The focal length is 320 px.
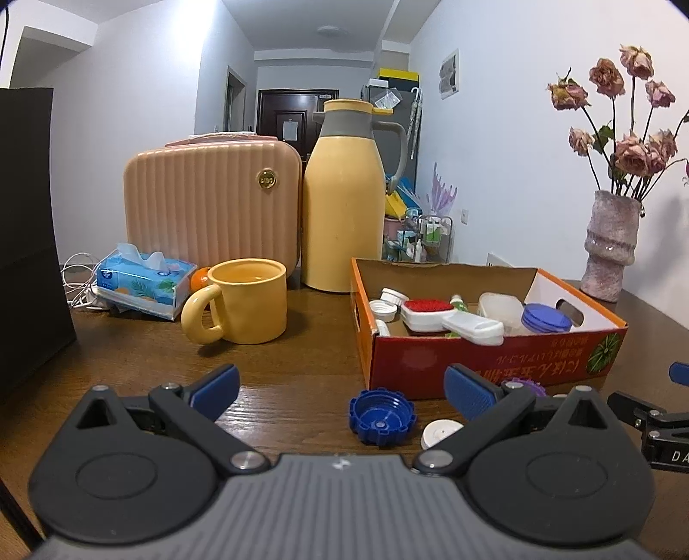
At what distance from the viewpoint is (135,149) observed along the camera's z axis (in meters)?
2.224

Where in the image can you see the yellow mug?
[245, 299]

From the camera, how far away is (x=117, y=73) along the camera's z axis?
1926mm

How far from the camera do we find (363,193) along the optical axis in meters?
0.486

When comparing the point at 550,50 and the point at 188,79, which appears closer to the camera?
the point at 550,50

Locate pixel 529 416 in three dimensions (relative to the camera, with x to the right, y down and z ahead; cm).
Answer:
(5.8, 4.0, 8.2)

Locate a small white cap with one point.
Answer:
[439, 433]

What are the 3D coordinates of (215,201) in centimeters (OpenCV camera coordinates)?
(-19.8, -13.3, 45.9)

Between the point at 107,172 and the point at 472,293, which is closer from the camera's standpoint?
the point at 472,293

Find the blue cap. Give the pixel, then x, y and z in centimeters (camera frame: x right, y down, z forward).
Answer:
(382, 415), at (3.3, 10.6, 25.4)

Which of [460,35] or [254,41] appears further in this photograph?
[254,41]

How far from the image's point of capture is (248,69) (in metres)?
3.480

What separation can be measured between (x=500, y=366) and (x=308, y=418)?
0.602ft

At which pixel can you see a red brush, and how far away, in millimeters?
[426,312], 327 millimeters

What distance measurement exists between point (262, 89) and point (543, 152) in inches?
169.36

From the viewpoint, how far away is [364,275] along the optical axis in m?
0.475

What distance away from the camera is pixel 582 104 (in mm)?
359

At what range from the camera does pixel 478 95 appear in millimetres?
1552

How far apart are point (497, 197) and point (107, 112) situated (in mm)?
3257

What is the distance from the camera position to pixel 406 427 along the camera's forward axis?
227 mm

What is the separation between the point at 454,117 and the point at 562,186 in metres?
1.279
